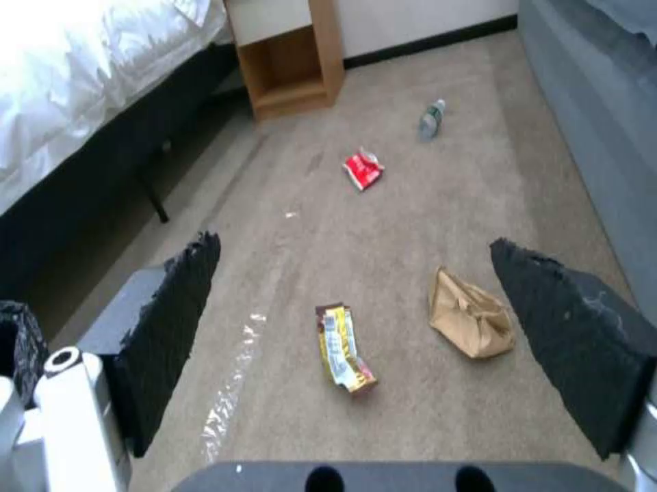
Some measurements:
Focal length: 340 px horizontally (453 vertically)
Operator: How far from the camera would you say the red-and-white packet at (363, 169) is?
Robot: From the viewpoint of this photo, the red-and-white packet at (363, 169) is 1071mm away.
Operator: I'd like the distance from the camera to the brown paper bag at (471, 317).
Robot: Along the camera's viewing axis, the brown paper bag at (471, 317) is 577mm out.
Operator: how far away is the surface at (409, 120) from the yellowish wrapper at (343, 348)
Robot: distance from the yellowish wrapper at (343, 348) to the surface at (409, 120) is roughly 819mm
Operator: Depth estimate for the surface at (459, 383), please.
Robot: From the viewpoint of this photo, the surface at (459, 383) is 566mm away.
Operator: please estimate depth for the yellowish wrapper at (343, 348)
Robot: The distance between the camera and the yellowish wrapper at (343, 348) comes out to 665mm.
